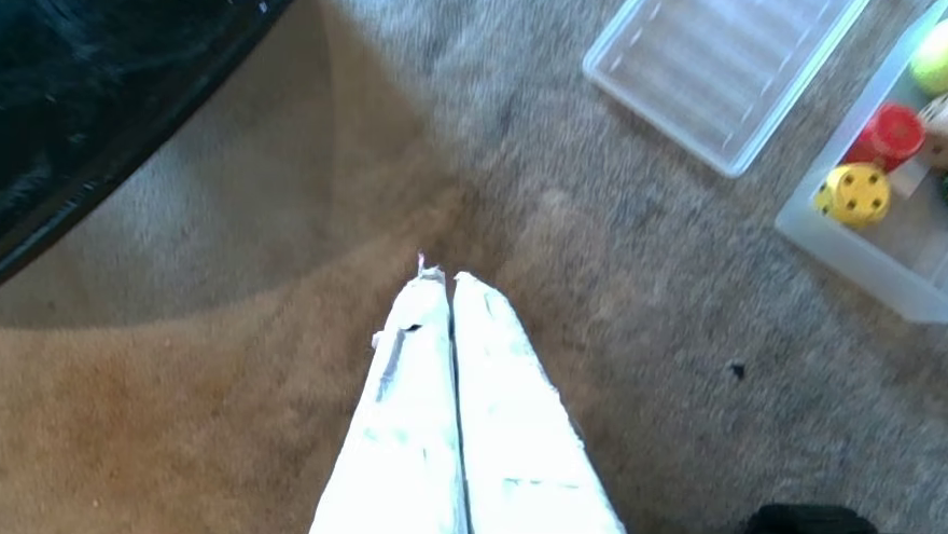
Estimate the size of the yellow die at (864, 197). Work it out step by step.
Physical span ≈ 5.8 cm
Opposite edges: (826, 178), (888, 209)
Span in pixels = √((888 − 826)² + (209 − 178)²) = 69 px
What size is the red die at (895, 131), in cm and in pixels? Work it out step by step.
Physical span ≈ 5.8 cm
Opposite edges: (873, 164), (911, 110)
Span in pixels = √((911 − 873)² + (164 − 110)²) = 66 px
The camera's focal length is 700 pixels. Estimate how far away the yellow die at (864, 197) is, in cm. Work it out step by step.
Depth = focal length × physical span / span in pixels = 700 × 5.8 / 69 = 58.8 cm
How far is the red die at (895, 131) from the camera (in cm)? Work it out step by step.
Depth = focal length × physical span / span in pixels = 700 × 5.8 / 66 = 61.5 cm
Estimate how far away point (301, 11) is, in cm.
69.4
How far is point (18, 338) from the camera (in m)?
0.667
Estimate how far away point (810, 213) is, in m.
0.626
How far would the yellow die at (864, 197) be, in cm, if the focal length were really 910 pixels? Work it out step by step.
Depth = focal length × physical span / span in pixels = 910 × 5.8 / 69 = 76.5 cm
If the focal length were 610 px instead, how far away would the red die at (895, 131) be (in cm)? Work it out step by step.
Depth = focal length × physical span / span in pixels = 610 × 5.8 / 66 = 53.6 cm
